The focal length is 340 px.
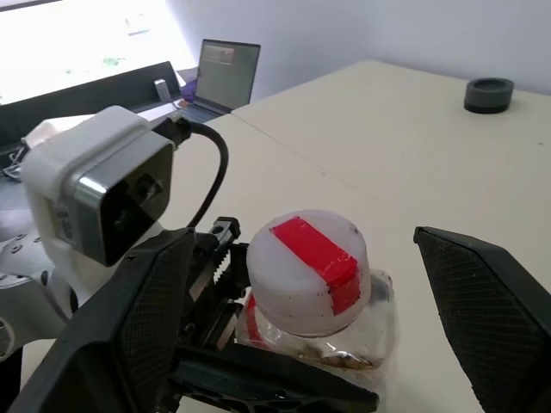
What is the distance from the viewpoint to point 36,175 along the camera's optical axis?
0.103 m

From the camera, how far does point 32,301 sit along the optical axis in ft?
0.556

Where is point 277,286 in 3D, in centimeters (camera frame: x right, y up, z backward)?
(0.2, -2.2, -9.2)

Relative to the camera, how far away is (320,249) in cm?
9.6

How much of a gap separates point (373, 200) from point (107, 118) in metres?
0.324

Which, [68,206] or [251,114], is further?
[251,114]

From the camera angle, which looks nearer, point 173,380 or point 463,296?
point 463,296

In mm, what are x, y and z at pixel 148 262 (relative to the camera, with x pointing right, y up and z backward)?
(-27, -12, -73)

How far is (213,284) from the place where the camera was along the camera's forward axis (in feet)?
0.515

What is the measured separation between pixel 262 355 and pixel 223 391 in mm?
16

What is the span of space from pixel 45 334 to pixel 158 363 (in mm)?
154

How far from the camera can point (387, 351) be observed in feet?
0.355

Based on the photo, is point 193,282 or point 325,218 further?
point 193,282

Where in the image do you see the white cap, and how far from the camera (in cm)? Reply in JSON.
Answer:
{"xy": [308, 268], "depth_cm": 9.3}

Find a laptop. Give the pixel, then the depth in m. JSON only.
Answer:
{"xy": [225, 72], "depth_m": 0.949}

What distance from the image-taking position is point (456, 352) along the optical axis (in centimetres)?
8.2

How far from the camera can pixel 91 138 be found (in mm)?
112

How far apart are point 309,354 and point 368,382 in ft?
0.072

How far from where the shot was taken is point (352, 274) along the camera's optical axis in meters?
0.092
